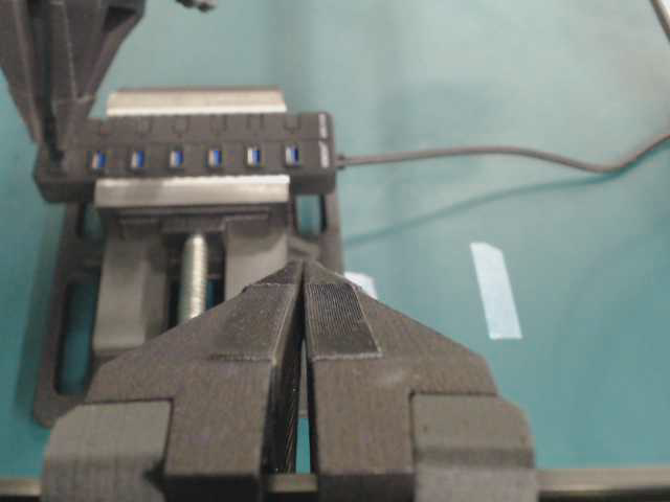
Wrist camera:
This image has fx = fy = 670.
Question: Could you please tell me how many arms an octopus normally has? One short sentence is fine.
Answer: An octopus normally has eight arms.

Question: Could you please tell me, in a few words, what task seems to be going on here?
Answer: Robot working on a clamped USB hub

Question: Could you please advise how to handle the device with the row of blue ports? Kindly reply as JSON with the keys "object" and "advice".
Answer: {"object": "USB hub", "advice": "Hold it by its body, avoid pulling on the cable, and do not force anything into the ports."}

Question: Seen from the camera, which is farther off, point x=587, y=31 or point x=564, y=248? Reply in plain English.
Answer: Point x=587, y=31, it's more distant.

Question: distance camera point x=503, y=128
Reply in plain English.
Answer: It's about 449mm away.

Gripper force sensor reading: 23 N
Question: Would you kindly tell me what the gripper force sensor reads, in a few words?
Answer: It reads 23 N.

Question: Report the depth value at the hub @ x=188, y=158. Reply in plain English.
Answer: Estimated at 356mm.

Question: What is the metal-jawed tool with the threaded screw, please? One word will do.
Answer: Vise

